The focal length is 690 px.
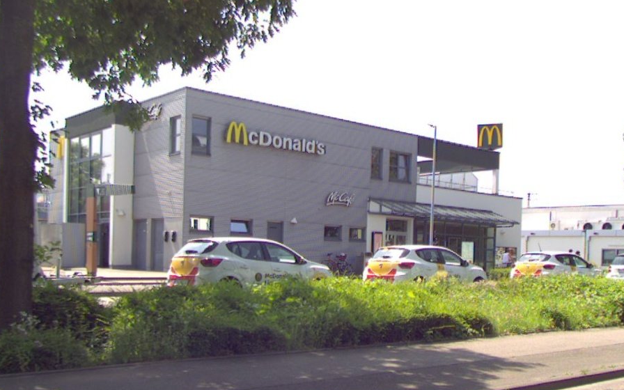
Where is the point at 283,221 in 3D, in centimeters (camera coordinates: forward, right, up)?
(3306, -134, -125)

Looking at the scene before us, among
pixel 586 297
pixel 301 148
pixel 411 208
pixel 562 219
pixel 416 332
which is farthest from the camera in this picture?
pixel 562 219

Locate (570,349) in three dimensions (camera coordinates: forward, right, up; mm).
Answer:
(11674, 4408, -2529)

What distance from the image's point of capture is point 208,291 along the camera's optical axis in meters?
11.6

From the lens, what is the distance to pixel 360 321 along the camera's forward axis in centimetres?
1109

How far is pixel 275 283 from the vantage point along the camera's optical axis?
13.2m

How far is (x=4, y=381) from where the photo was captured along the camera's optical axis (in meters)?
7.01

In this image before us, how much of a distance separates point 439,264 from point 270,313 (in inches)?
351

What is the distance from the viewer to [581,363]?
10.2 meters

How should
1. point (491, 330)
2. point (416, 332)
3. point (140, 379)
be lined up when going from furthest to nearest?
point (491, 330), point (416, 332), point (140, 379)

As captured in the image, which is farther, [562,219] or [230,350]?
[562,219]

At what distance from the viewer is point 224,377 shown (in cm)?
777

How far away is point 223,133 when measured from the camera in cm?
3099

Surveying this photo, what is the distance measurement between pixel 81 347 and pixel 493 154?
3779cm

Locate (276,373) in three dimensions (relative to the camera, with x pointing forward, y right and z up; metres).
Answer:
(8.17, -0.42, -2.07)

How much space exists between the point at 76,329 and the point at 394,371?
4092mm

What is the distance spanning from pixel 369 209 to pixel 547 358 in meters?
26.4

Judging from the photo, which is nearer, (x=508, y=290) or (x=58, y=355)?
(x=58, y=355)

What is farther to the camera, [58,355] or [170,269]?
[170,269]

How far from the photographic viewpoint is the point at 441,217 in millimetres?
37867

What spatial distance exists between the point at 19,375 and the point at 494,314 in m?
9.66

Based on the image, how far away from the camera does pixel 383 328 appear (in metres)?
11.3

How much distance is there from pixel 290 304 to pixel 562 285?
9224 millimetres
